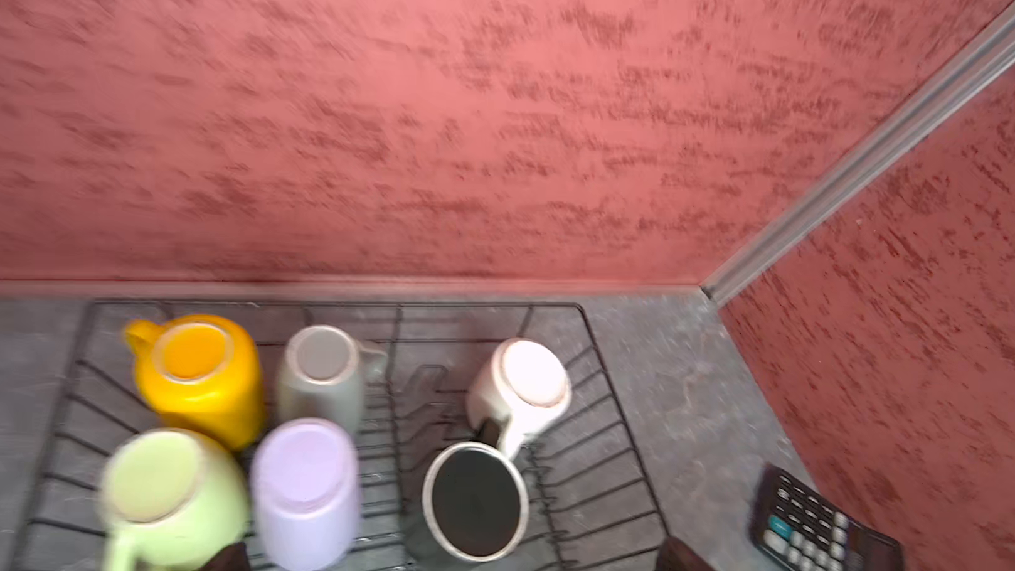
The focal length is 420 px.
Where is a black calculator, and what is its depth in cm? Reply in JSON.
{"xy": [847, 563], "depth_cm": 48.5}
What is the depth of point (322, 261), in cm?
51.4
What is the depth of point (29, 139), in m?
0.339
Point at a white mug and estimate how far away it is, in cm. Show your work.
Location: (520, 393)
Edges: (484, 365), (551, 424)
Apparent span = sqrt((551 - 484)^2 + (424 - 365)^2) = 89 px
True span ≈ 7.9 cm
Distance from the camera = focal length * true span / apparent span = 420 * 7.9 / 89 = 37.3 cm
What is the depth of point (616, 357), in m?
0.592
